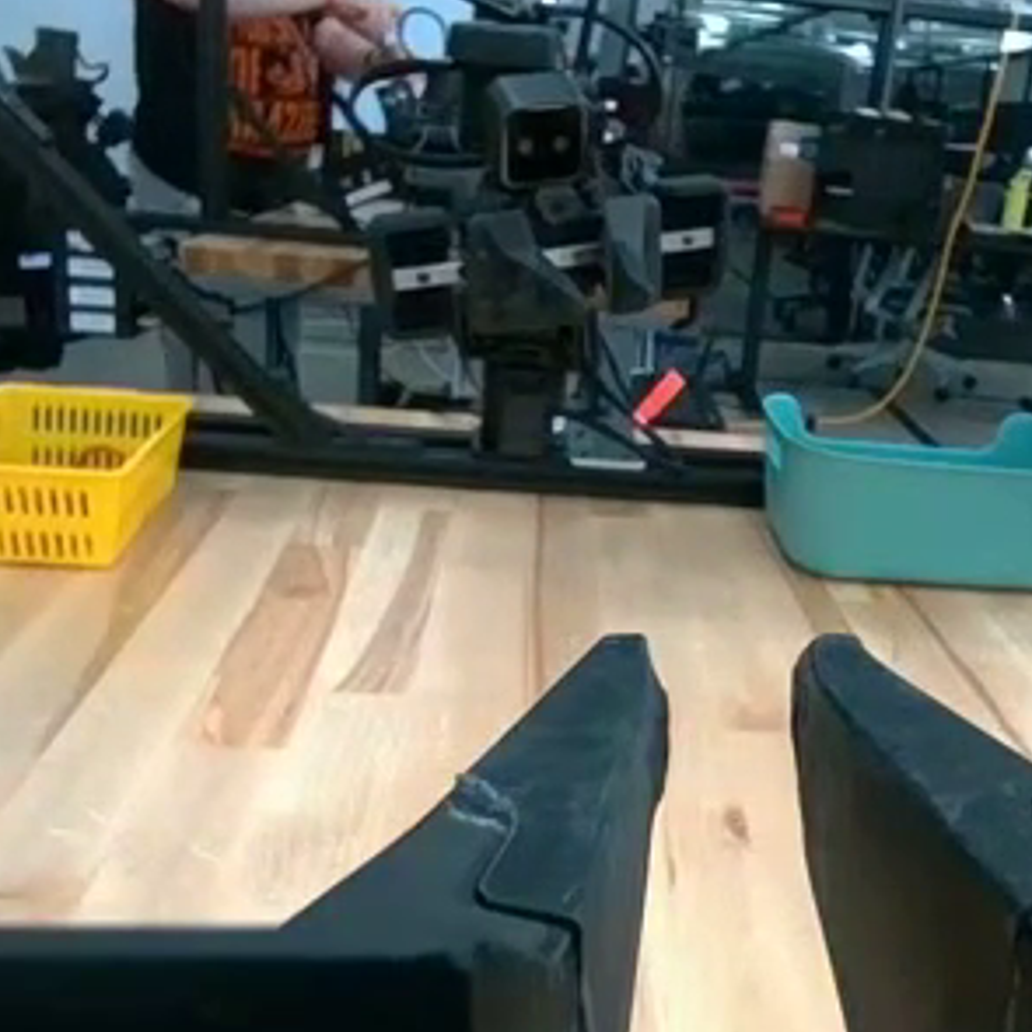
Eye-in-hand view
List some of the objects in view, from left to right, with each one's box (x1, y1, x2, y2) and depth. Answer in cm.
office chair: [770, 238, 861, 346], 421.3 cm
office chair: [826, 245, 980, 402], 421.9 cm

